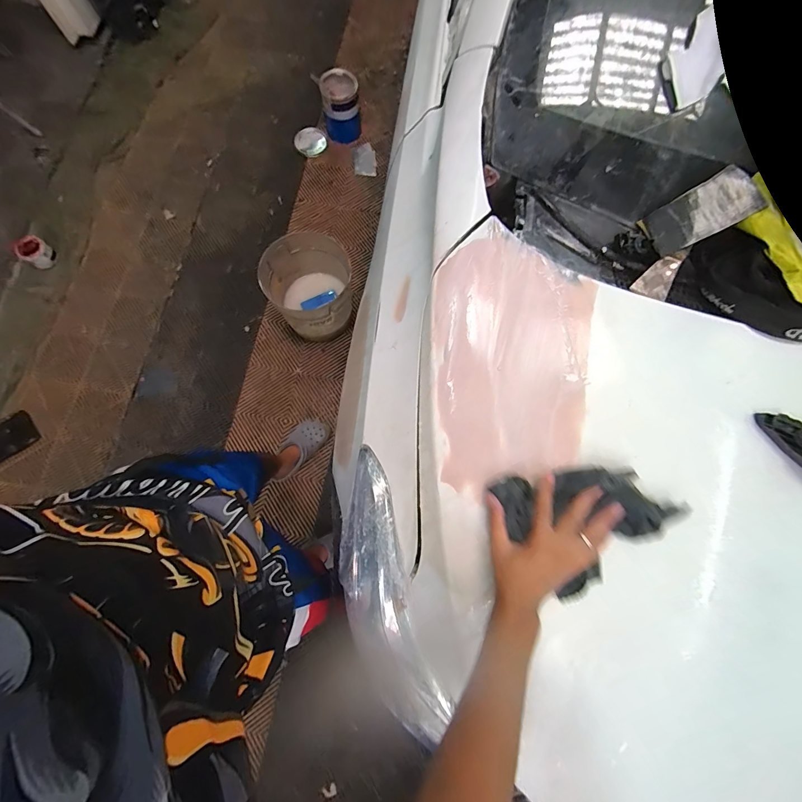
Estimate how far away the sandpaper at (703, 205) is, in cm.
46.7
